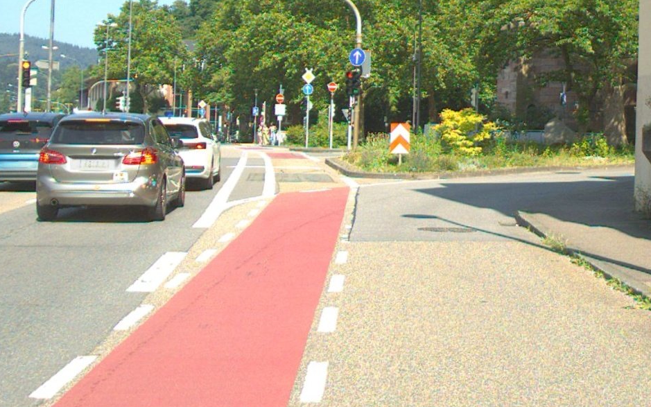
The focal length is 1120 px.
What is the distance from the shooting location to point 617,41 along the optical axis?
3292 cm

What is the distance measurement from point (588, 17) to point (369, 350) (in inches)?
1254

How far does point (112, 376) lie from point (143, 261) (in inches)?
211

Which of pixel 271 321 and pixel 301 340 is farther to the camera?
pixel 271 321

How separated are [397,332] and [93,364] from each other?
7.12 ft

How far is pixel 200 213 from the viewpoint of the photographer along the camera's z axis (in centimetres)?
1865

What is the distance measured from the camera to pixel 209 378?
6.92 meters

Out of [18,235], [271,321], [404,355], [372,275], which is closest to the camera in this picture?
[404,355]

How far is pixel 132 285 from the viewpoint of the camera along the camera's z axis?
10609 millimetres

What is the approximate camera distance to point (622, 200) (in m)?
20.2

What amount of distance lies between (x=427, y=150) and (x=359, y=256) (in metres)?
20.3

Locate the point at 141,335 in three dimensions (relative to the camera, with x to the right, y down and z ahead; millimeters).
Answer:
(-1276, 879, 8166)

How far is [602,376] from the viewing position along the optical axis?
6.75m

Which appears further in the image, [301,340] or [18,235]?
[18,235]

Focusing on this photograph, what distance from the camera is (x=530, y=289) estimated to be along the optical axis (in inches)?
407

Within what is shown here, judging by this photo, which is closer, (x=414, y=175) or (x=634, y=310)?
(x=634, y=310)

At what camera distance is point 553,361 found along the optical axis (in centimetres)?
717

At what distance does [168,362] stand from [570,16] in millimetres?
27293

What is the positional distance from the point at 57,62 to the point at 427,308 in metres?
39.1

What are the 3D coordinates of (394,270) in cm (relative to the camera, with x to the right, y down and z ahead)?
(71, 65, 1146)

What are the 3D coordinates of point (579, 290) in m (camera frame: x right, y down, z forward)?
(2.33, 0.77, 10.21)

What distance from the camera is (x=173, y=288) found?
10.4 m

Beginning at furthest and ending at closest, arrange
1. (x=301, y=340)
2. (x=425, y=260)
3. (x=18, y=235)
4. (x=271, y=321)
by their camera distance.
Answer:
(x=18, y=235), (x=425, y=260), (x=271, y=321), (x=301, y=340)
